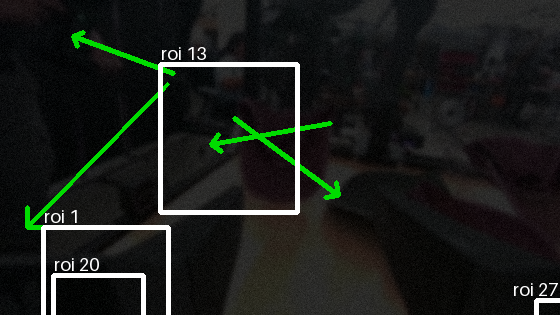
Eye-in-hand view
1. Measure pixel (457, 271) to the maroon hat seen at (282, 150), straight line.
0.316 meters
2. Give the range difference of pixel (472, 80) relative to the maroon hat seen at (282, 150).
3.490 meters
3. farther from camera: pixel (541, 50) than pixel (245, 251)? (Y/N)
Y
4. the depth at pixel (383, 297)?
0.324 meters
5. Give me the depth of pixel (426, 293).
0.073 meters
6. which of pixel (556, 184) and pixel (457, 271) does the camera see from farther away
Pixel (556, 184)
